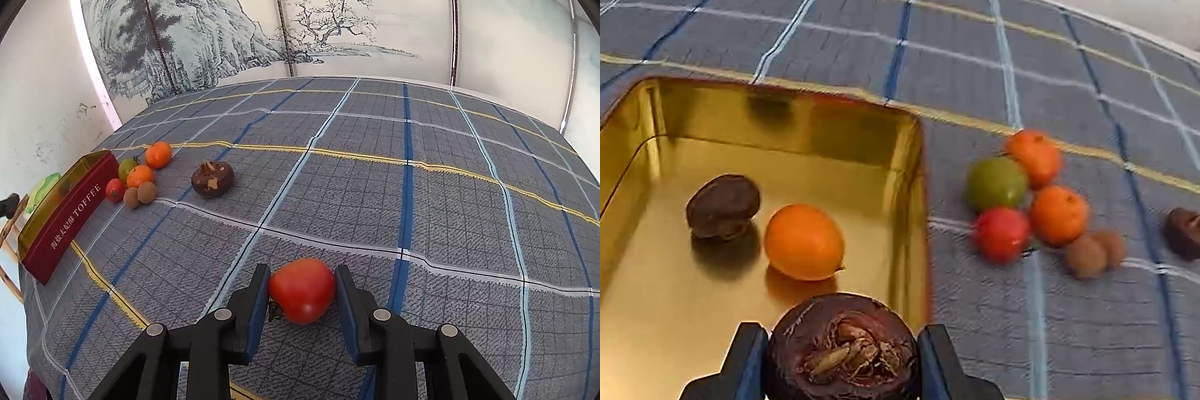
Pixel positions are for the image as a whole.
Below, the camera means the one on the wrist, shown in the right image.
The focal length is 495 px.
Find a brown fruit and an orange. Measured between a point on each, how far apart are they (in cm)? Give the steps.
Brown fruit: at (722, 207), depth ≈ 24.5 cm
Orange: at (802, 242), depth ≈ 23.4 cm
Gap in the image plane ≈ 4.5 cm
Depth gap = 24.5 − 23.4 = 1.1 cm
Straight-line distance = √(gap in the image plane² + depth gap²) = √(4.5² + 1.1²) = 4.6 cm
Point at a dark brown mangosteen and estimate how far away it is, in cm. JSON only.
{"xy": [839, 368], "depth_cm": 10.2}
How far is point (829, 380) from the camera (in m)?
0.101
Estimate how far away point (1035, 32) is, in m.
0.516
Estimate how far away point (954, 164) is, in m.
0.333
